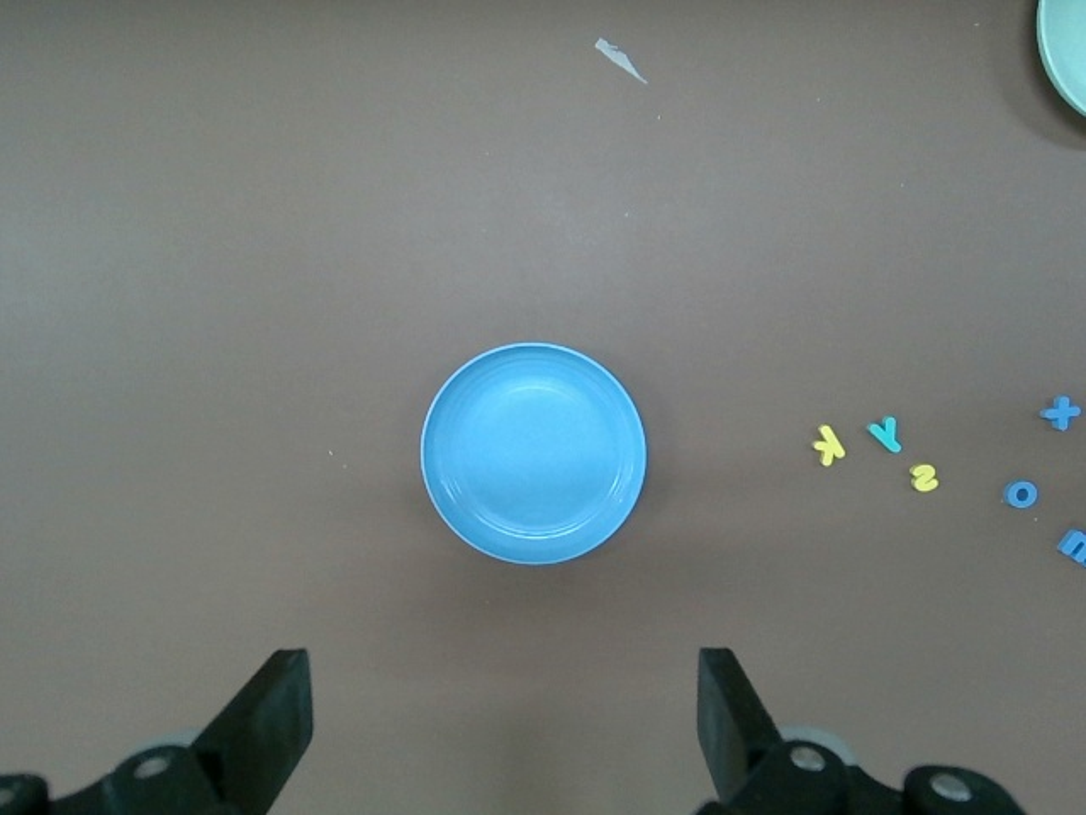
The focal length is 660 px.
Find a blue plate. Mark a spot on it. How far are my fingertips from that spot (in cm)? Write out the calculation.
Where the fingertips would meet: at (506, 663), depth ≈ 16.4 cm
Blue plate: at (533, 454), depth ≈ 59.6 cm
Forward = object depth - fingertip depth = 59.6 - 16.4 = 43.2 cm
Right of the fingertips ≈ -0.3 cm
Down from the fingertips ≈ -2.7 cm
Distance = √(forward² + right² + down²) = √(43.2² + (-0.3)² + (-2.7)²) = 43.3 cm
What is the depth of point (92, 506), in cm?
62.6
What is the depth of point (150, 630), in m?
0.64
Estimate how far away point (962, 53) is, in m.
0.54
